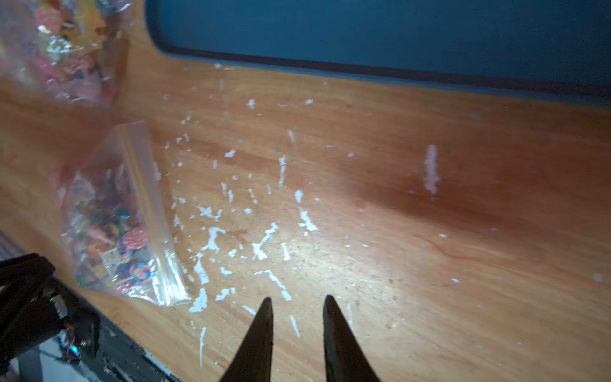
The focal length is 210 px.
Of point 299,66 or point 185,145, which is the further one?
point 185,145

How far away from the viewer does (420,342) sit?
147mm

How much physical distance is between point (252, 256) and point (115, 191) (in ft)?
0.587

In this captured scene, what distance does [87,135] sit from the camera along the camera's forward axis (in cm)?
27.9

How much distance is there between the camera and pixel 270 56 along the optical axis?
0.162 m

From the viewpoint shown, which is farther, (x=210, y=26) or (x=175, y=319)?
(x=175, y=319)

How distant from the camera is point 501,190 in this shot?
0.120 metres

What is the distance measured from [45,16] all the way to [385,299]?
1.344 ft

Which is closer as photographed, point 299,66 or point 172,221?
point 299,66

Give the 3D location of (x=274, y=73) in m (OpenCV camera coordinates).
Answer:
(-0.019, -0.081, 0.166)

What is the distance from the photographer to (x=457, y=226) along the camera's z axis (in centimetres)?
13.1

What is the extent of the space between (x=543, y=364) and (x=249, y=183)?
217mm

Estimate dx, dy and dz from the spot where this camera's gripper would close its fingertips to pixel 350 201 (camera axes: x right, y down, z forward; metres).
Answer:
(0.036, -0.041, 0.059)

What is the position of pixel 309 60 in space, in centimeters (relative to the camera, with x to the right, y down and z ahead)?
(0.8, -8.3, 15.1)

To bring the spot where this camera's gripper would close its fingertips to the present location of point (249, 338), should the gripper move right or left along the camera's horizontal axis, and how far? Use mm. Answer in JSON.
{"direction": "left", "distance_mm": 17}

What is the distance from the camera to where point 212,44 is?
181 millimetres

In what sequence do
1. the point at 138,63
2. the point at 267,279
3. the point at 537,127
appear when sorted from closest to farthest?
1. the point at 537,127
2. the point at 267,279
3. the point at 138,63

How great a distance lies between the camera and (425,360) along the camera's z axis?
147 millimetres

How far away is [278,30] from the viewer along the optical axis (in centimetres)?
15.8

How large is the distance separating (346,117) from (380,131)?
0.024m

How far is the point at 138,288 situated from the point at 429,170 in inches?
11.89

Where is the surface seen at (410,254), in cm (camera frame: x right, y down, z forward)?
(7.5, 4.2, 14.3)

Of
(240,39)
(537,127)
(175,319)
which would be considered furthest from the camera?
(175,319)

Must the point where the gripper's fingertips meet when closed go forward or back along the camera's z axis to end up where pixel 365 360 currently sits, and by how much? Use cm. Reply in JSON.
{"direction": "back", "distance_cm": 3.3}

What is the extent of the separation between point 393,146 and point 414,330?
0.388 feet

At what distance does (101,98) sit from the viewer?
9.19 inches

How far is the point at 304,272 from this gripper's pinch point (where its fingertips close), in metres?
0.082
